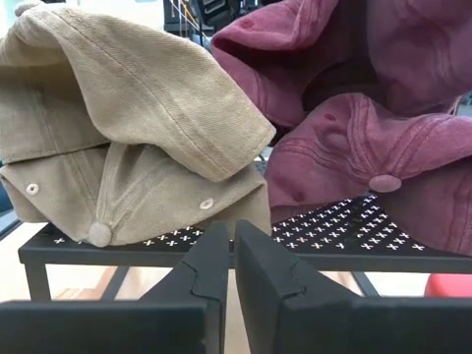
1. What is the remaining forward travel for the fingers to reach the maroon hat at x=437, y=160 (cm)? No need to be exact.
Approximately 9 cm.
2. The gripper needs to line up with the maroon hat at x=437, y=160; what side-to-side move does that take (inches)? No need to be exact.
Right by 5 in.
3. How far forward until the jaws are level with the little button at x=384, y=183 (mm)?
Approximately 117 mm.
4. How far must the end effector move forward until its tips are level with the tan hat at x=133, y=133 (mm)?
Approximately 89 mm.
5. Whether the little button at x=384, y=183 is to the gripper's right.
Yes.
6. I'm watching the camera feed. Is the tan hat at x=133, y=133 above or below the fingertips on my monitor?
Above.
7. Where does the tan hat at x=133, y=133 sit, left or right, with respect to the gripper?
Left.
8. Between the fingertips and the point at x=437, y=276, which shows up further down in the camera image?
The point at x=437, y=276.
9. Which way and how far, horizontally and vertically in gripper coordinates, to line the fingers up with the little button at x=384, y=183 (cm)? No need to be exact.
Right by 12 cm and down by 3 cm.
